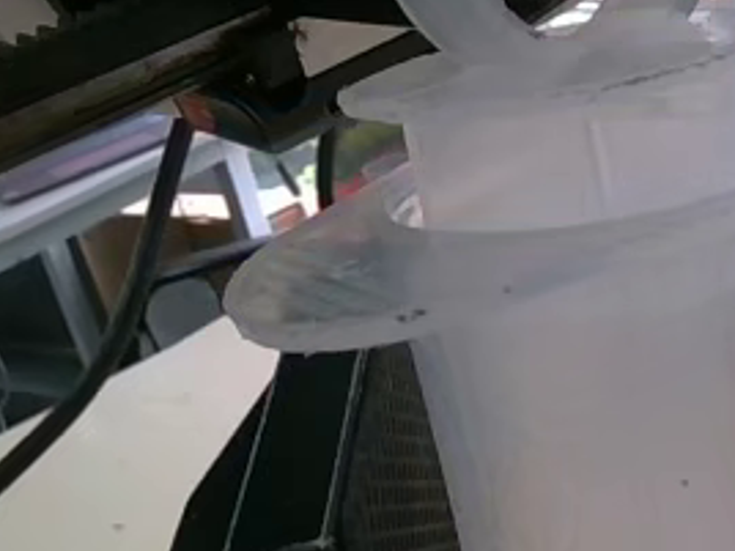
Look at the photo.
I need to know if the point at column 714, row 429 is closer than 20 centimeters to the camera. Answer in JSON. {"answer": true}
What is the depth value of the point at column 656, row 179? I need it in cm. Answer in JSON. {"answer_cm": 7.4}
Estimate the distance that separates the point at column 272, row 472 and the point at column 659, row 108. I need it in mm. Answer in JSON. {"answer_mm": 36}
